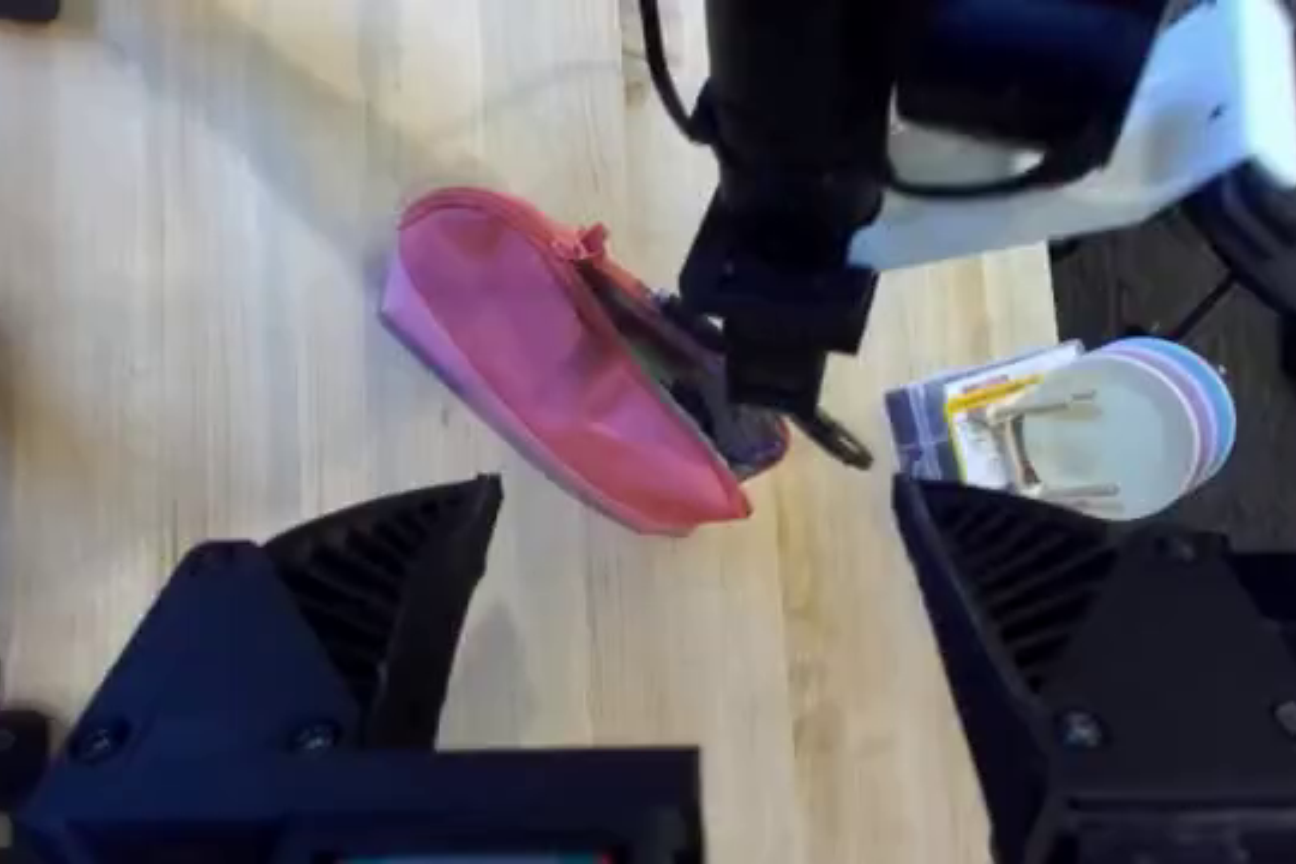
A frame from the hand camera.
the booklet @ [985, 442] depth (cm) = 62.7
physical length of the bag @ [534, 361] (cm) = 22.9
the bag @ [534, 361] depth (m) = 0.435
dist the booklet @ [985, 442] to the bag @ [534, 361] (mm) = 350
